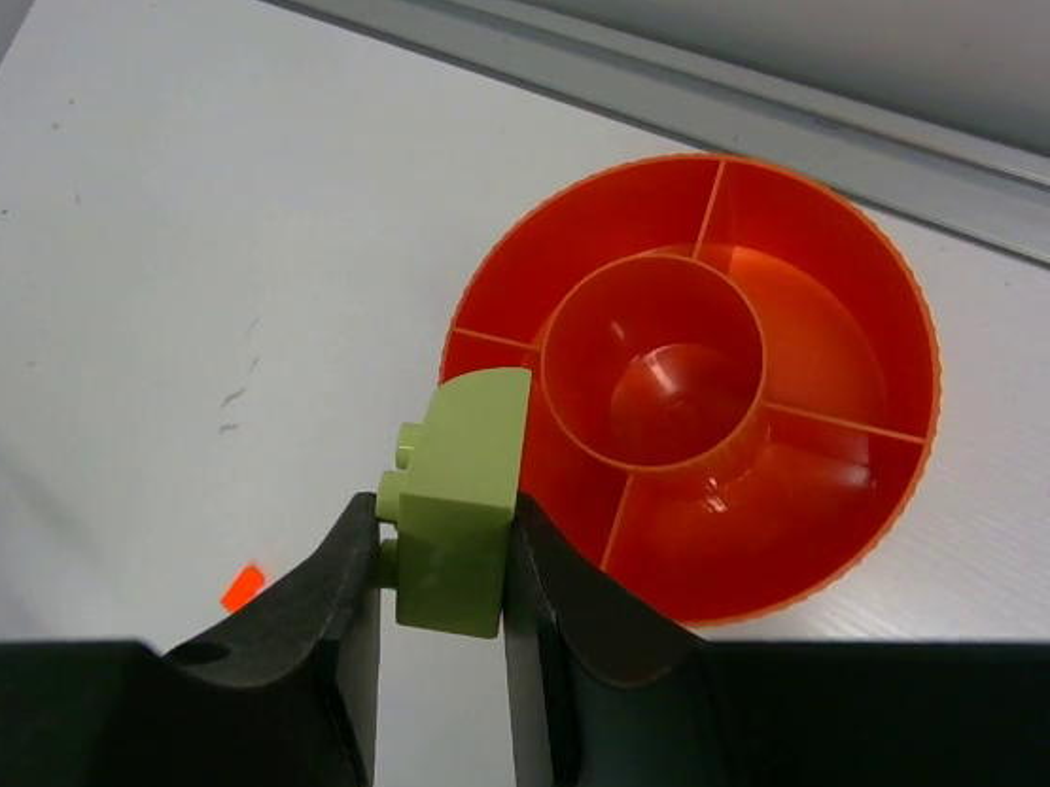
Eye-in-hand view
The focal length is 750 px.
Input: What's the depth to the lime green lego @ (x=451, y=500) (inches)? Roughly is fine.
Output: Looks like 5 in.
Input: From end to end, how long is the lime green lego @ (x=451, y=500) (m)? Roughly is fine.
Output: Maybe 0.05 m.
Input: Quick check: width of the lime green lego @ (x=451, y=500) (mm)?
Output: The lime green lego @ (x=451, y=500): about 25 mm.
